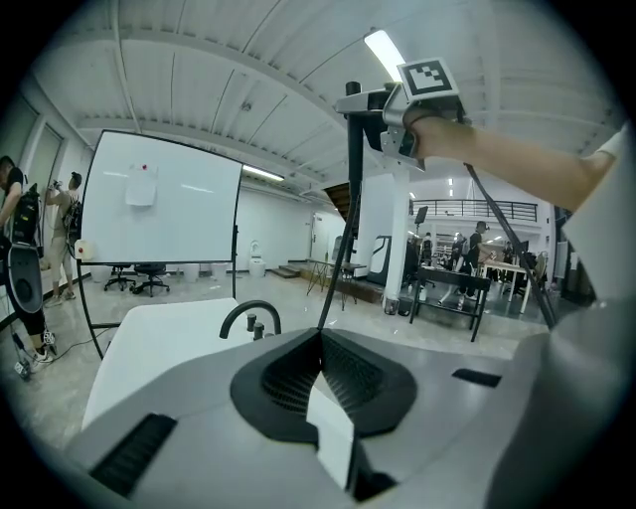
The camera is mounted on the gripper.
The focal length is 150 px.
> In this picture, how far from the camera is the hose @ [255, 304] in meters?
0.43 m
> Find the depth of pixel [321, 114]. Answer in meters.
1.51 m
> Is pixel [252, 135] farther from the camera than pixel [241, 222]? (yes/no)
No
